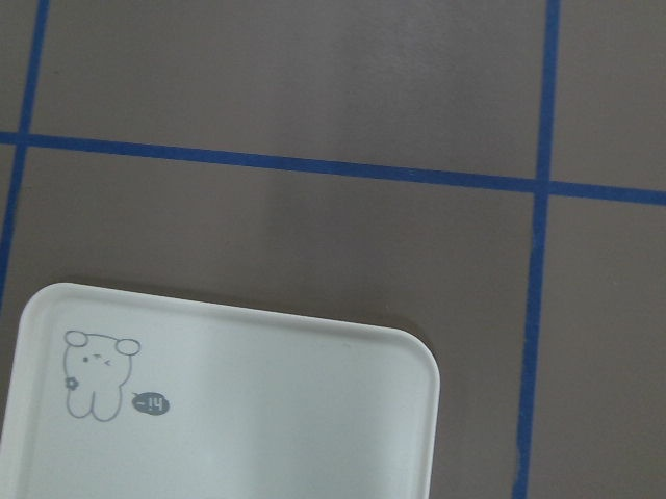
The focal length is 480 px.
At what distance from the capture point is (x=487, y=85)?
354 millimetres

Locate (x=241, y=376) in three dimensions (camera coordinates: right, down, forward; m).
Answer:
(-0.067, 0.094, 0.350)

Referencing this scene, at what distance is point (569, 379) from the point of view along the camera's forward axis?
1.090ft

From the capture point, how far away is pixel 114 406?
0.357 metres

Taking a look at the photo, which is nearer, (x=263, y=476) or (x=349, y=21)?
(x=263, y=476)

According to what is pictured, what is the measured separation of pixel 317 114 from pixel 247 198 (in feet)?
0.272

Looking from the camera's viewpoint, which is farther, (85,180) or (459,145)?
(85,180)

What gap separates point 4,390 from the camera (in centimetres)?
36.9

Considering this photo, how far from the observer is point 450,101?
0.356 m

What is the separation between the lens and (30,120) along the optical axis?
15.19 inches

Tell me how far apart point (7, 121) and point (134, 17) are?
13.3 cm

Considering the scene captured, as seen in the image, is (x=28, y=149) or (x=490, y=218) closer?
(x=490, y=218)

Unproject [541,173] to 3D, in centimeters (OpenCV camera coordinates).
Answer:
(15.0, -5.4, 34.5)

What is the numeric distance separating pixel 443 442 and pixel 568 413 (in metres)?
0.088

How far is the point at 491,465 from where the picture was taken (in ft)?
1.089

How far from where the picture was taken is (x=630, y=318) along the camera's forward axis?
13.07 inches

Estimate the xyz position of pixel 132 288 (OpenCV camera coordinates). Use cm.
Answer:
(-15.3, 3.1, 36.7)

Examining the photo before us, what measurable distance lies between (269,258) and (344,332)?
0.258 feet

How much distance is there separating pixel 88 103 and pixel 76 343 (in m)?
0.189

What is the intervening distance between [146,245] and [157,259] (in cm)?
1.4

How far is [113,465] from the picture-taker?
0.353 metres
